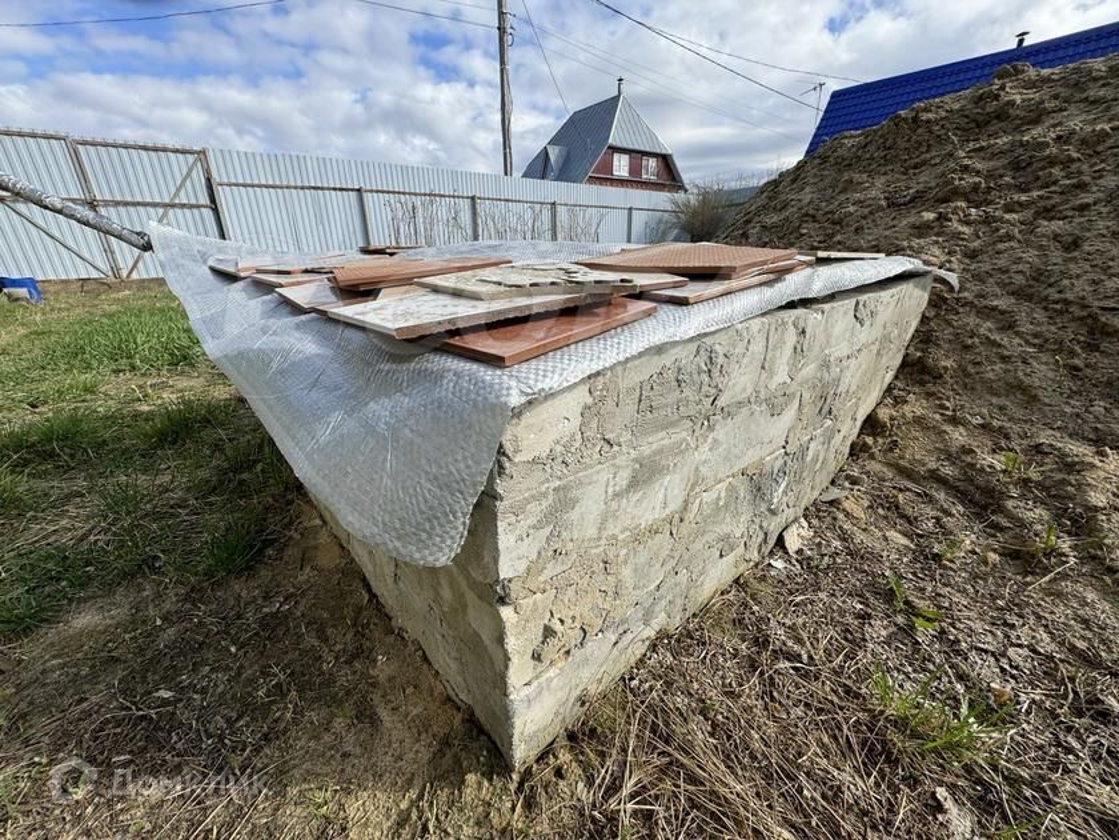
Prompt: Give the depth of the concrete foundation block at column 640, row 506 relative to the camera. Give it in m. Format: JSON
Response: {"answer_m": 1.743}

